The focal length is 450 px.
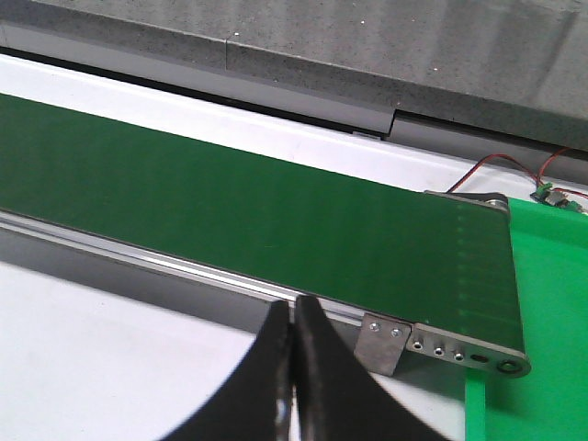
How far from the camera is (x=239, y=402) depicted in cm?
7.0

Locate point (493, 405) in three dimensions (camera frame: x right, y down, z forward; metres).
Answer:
(0.154, 0.149, 0.347)

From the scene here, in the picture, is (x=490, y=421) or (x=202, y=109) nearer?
(x=490, y=421)

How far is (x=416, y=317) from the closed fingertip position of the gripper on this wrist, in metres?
0.225

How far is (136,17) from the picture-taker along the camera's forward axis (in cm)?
59.7

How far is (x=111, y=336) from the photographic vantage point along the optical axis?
14.47 inches

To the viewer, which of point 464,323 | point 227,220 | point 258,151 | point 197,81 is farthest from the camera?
point 197,81

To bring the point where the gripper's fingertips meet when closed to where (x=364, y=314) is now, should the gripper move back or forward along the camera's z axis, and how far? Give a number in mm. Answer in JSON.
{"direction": "forward", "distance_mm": 208}

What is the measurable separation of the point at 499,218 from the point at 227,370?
0.877ft

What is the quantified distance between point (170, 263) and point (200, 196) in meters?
0.073

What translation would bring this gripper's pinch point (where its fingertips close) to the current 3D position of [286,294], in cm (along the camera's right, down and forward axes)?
(-0.7, 3.0, 21.6)

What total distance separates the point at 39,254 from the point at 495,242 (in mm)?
389

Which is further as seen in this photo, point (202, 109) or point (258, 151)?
point (202, 109)

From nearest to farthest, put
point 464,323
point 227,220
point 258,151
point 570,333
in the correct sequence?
point 464,323 < point 227,220 < point 570,333 < point 258,151

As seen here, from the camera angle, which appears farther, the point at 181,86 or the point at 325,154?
the point at 181,86

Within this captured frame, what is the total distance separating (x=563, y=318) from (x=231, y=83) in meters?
0.468

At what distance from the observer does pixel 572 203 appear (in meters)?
0.522

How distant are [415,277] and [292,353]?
0.909 feet

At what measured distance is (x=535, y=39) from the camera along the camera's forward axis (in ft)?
2.231

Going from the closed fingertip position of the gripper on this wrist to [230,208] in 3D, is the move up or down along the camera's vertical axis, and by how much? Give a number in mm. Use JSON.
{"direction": "up", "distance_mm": 33}

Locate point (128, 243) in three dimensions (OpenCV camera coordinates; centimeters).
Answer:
(-12.5, 2.6, 35.0)

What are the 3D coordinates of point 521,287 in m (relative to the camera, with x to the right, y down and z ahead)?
(0.221, 0.074, 0.438)

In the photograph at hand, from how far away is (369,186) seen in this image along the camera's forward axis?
42.2 centimetres

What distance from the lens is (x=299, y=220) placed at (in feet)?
1.255

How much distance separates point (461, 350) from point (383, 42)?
17.44 inches

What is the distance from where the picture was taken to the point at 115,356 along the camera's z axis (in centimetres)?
35.5

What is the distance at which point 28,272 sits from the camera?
1.333 ft
